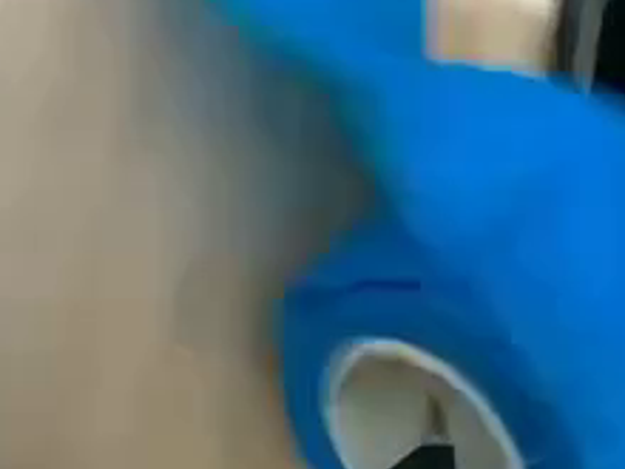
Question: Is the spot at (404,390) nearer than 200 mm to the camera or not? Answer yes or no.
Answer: yes

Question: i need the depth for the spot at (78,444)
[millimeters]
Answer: about 105 mm

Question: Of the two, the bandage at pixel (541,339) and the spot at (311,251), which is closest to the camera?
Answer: the bandage at pixel (541,339)

